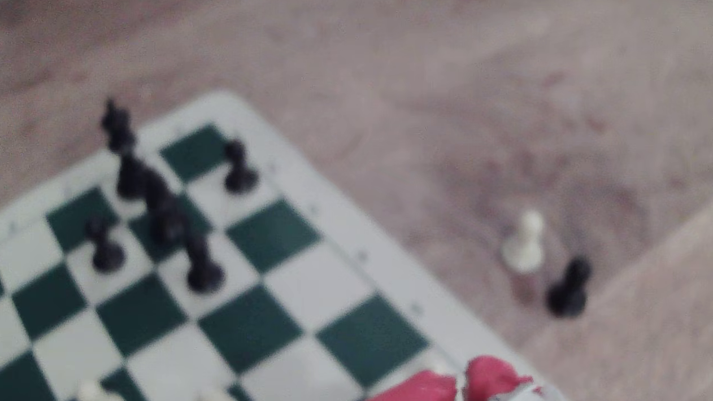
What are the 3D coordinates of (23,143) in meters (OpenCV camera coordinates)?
(-0.201, -0.037, 0.371)

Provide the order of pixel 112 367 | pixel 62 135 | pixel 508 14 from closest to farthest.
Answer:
pixel 112 367 < pixel 62 135 < pixel 508 14

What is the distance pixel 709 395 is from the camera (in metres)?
0.257

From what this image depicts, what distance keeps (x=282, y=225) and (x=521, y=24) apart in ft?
0.685

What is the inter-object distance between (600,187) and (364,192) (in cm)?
11.7

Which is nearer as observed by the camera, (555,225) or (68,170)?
(555,225)

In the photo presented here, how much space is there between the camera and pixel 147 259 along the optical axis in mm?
312

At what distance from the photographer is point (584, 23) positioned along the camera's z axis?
1.380ft

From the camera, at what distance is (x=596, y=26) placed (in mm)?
420

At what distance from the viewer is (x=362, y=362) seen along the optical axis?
0.276 meters

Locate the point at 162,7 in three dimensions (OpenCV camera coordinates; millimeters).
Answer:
(-136, -136, 449)

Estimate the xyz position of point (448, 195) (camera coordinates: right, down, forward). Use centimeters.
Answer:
(4.4, -0.2, 33.2)

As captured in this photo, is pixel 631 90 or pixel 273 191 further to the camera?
pixel 631 90

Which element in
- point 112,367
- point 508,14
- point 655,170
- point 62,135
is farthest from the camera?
point 508,14

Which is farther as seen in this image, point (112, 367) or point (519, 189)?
point (519, 189)

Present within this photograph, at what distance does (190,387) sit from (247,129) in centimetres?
14.7

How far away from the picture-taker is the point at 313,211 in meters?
0.326

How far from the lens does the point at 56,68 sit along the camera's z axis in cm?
41.5

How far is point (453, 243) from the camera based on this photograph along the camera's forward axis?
1.028ft

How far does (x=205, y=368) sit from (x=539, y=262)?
0.500 ft

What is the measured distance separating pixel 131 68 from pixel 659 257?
32.2 centimetres

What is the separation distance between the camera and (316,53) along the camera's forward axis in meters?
0.406

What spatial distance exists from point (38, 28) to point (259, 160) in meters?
0.242
